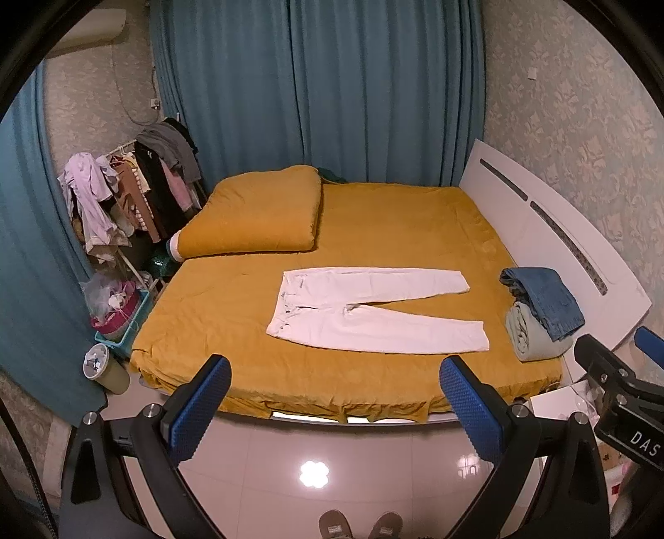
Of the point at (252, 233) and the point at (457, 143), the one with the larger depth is the point at (457, 143).
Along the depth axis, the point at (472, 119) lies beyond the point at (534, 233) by 1.2 feet.
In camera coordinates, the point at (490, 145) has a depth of 4.8 feet.
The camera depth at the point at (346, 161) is 6.1 feet.
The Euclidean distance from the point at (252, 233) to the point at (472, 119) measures 6.0 feet.
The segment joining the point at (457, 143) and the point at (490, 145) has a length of 0.9 feet.
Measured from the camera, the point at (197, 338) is 3.2 feet away.
